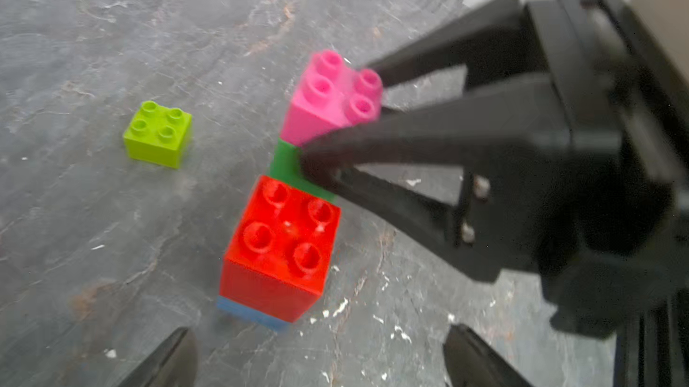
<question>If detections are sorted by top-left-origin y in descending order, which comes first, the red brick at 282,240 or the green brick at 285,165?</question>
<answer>the red brick</answer>
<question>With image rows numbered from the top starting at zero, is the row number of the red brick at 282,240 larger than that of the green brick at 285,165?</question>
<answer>yes</answer>
